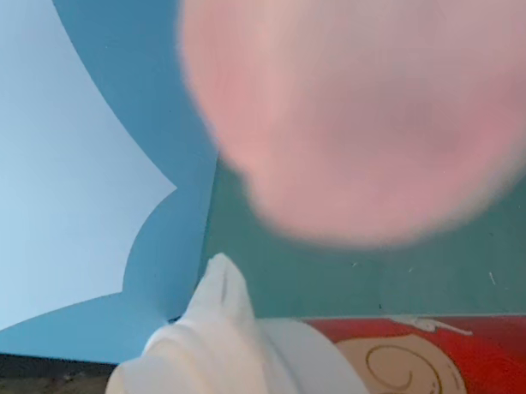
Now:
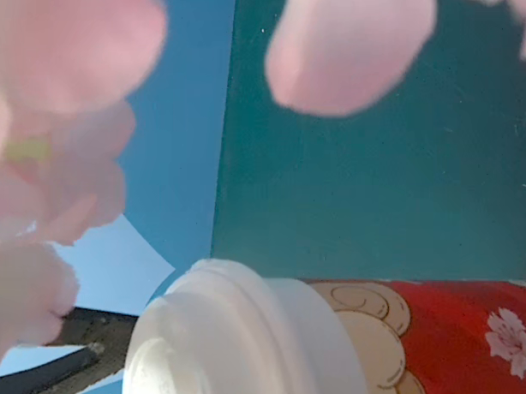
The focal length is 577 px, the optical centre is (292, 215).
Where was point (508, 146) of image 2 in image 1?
out of view
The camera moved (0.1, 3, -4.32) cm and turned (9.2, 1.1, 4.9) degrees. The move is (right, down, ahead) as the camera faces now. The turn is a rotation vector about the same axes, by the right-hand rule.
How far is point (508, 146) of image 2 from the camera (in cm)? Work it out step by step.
In image 1: out of view, so can't triangulate
Depth ≈ 28.5 cm
